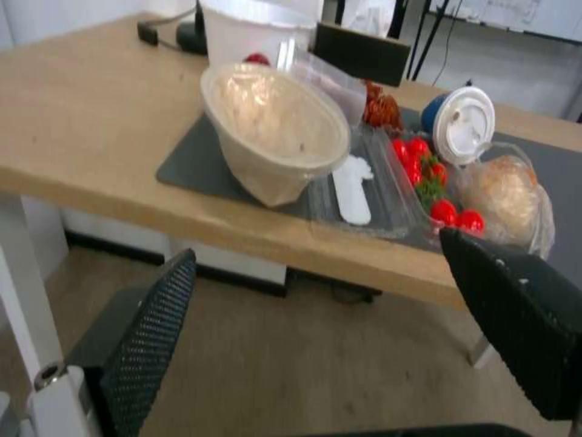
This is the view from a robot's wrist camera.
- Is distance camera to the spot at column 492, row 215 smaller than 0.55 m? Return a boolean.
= True
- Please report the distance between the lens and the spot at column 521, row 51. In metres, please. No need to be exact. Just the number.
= 2.51
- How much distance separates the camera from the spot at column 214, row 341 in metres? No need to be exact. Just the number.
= 1.00
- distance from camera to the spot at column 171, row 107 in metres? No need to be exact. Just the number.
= 0.42
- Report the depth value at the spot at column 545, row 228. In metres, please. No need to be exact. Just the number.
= 0.30
